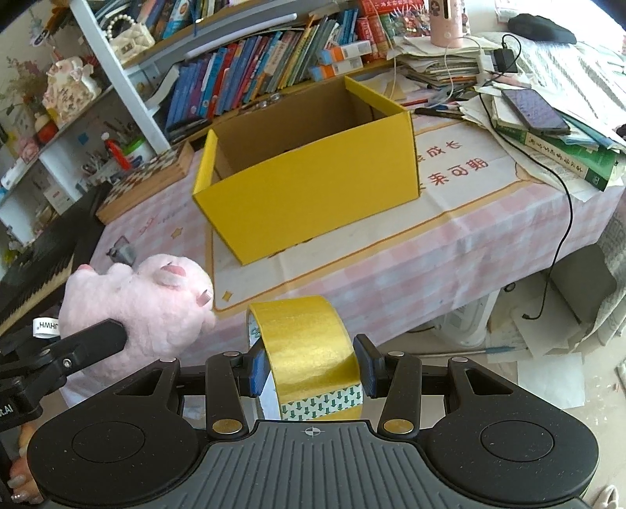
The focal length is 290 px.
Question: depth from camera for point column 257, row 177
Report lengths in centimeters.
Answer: roughly 27.6 centimeters

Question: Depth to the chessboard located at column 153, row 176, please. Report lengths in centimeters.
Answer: roughly 59.1 centimeters

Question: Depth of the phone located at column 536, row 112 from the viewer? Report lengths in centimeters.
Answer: roughly 30.9 centimeters

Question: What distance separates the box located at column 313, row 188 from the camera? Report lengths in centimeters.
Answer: roughly 30.1 centimeters

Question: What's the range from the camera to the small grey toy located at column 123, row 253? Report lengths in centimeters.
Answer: roughly 43.8 centimeters

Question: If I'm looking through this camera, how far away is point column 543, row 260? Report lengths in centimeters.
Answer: roughly 36.4 centimeters

